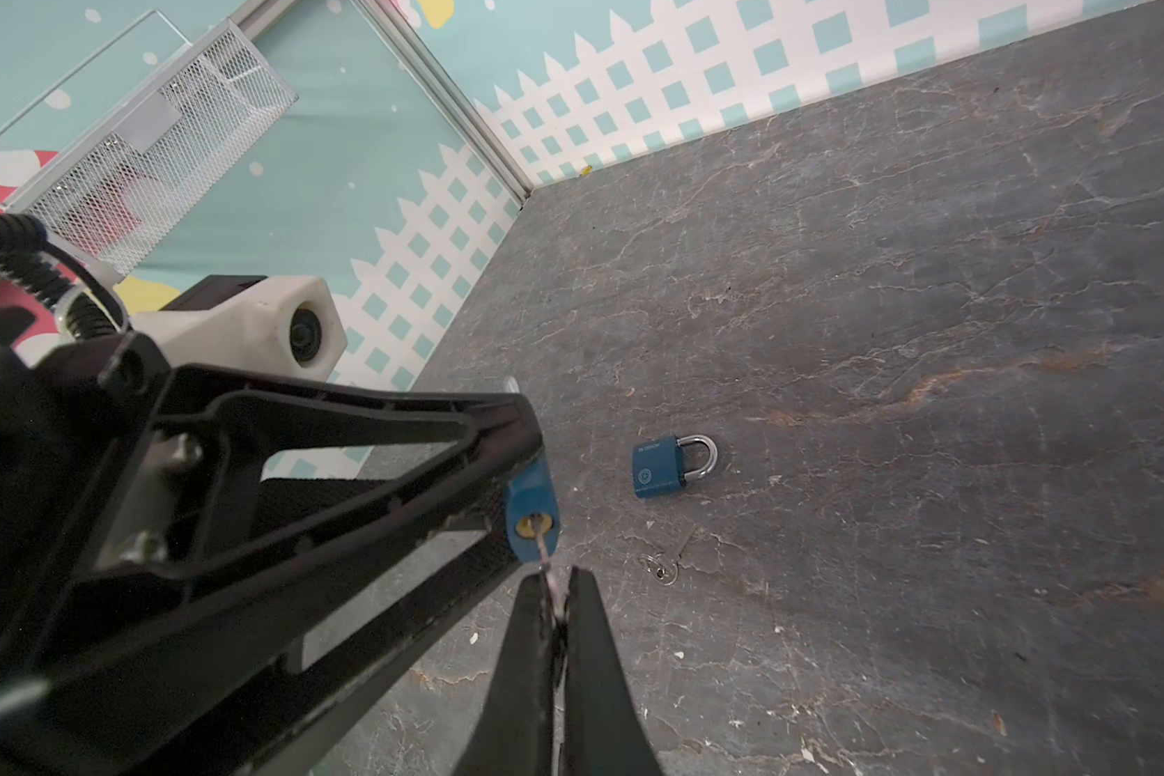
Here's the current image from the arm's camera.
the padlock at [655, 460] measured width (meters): 0.035
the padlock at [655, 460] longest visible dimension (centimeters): 6.1
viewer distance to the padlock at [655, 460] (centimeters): 33.8
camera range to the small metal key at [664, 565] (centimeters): 30.5
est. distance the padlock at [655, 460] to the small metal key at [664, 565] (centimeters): 6.5
